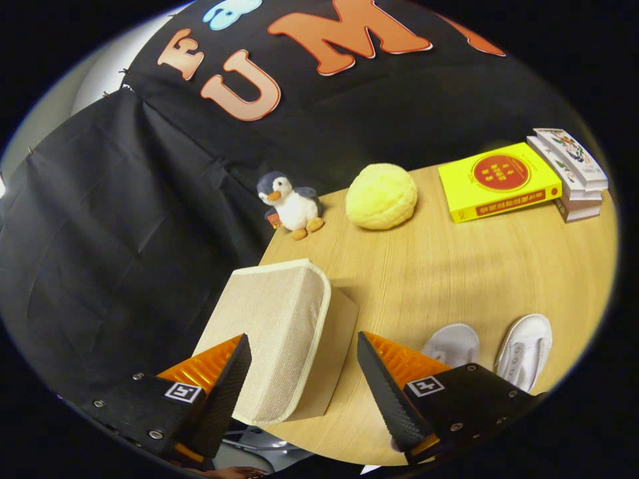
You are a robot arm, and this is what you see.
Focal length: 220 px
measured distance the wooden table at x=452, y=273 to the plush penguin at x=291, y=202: 44.8 cm
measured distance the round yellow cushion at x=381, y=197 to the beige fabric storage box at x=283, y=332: 34.3 cm
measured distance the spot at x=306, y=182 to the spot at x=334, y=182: 12.3 cm
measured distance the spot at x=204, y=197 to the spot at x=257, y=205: 27.6 cm
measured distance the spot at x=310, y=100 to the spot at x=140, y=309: 107.3 cm
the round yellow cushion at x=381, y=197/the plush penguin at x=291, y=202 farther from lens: the plush penguin
